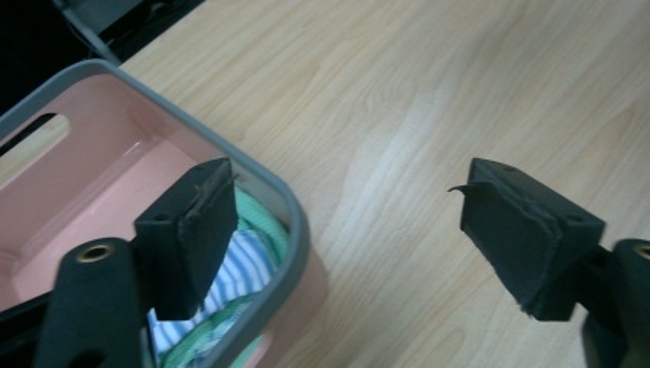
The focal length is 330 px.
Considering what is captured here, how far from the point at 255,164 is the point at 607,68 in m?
0.273

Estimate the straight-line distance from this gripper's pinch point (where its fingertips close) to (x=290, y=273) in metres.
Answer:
0.045

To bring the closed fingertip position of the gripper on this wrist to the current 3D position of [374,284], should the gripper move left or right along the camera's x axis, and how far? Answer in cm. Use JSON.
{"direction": "right", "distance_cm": 2.2}

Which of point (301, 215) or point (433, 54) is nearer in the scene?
point (301, 215)

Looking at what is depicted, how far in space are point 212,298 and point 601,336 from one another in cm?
18.1

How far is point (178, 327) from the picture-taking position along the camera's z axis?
186 mm

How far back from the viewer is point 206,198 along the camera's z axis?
85mm

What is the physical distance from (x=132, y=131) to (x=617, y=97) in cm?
40.0

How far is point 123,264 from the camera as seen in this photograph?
0.065m

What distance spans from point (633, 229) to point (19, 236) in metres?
0.455

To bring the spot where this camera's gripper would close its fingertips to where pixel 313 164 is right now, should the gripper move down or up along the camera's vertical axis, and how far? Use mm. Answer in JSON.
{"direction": "up", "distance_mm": 22}

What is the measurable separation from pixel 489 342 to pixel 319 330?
0.315 ft

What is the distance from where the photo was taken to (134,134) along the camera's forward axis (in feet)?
1.041

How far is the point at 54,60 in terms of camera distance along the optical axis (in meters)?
1.453

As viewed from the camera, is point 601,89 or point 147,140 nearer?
point 601,89

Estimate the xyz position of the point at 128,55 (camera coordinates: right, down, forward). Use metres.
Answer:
(-0.993, -0.648, 1.673)

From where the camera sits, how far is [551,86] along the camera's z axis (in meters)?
0.251

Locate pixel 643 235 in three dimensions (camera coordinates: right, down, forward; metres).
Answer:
(0.182, 0.030, 0.187)

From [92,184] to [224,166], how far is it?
11.06 inches

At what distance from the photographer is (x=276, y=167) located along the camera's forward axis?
0.904ft

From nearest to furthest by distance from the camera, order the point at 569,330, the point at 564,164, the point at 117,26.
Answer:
the point at 569,330 → the point at 564,164 → the point at 117,26

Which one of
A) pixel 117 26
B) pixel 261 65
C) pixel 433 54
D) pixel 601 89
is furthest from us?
pixel 117 26

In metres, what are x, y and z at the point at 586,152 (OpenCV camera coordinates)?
(0.175, -0.020, 0.219)

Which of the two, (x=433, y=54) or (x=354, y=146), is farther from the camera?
(x=433, y=54)

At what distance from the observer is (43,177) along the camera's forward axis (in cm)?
28.1

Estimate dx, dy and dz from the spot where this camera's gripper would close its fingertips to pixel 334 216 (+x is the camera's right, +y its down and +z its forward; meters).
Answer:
(-0.002, 0.018, 0.128)

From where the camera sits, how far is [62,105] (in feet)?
0.884
